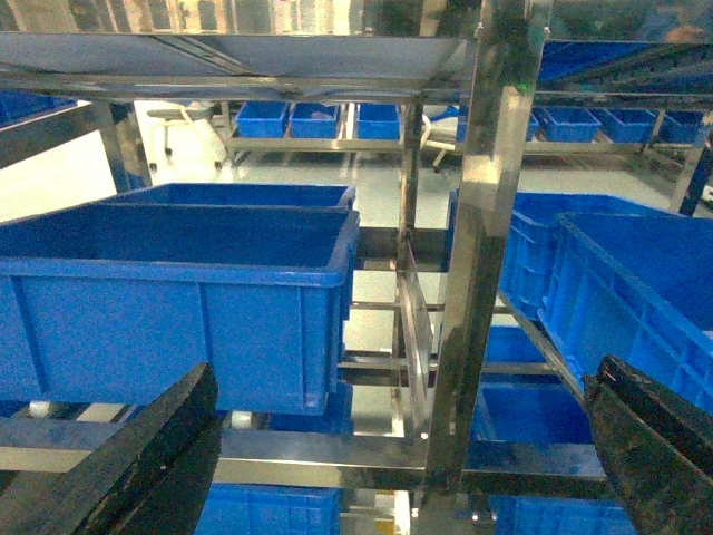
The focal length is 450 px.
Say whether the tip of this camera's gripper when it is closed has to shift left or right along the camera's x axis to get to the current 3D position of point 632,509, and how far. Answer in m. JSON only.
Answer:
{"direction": "right", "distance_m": 0.043}

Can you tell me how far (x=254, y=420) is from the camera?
1.637 feet

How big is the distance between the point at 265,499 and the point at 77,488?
715mm

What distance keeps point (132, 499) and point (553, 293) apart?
66.3 centimetres

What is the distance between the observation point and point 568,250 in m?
0.602

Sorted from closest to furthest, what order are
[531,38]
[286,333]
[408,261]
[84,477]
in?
[84,477]
[531,38]
[286,333]
[408,261]

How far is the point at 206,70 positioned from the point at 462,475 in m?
0.500

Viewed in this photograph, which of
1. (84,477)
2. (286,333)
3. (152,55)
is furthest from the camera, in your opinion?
(286,333)

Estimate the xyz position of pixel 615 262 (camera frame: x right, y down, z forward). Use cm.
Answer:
(26.8, -1.6, 48.1)

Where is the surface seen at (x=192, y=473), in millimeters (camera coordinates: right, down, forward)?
(-34, 39, 89)

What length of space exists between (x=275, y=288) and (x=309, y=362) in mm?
91

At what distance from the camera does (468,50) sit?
28.3cm

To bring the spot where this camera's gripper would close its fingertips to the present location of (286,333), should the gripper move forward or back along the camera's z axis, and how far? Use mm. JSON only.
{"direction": "forward", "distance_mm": 354}

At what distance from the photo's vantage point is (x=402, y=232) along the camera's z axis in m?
1.114

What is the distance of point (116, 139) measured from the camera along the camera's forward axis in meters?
1.035

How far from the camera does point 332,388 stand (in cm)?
51.0

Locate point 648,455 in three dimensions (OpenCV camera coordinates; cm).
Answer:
(5.0, 3.1, 7.9)

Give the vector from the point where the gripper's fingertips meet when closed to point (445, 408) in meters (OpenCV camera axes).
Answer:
(0.062, 0.094, 0.299)

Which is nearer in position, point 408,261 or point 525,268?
point 525,268

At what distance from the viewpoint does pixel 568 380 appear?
1.868 feet

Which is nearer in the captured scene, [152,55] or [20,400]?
[152,55]

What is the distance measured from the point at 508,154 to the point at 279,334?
281 mm

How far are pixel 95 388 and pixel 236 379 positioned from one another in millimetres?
163

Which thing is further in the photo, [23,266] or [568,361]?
[568,361]

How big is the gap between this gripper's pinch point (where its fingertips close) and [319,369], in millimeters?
385

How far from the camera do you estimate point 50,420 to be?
487 mm

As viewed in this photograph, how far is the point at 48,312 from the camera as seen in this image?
0.462 metres
